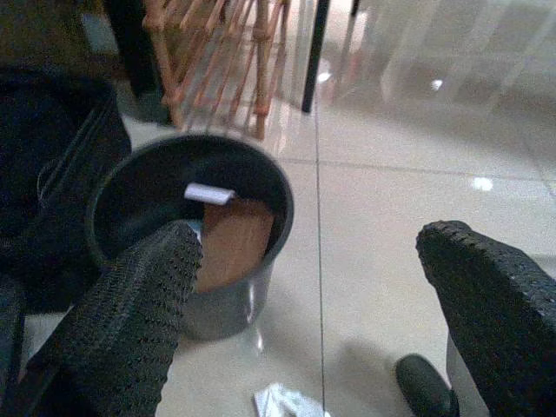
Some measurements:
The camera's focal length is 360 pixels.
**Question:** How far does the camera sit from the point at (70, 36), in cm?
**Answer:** 86.3

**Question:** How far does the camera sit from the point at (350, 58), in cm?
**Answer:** 107.6

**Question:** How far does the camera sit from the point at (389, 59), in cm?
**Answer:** 108.9

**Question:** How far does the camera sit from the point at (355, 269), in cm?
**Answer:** 68.9

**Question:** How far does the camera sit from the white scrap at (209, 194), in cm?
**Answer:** 54.1

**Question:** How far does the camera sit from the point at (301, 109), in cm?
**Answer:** 92.7

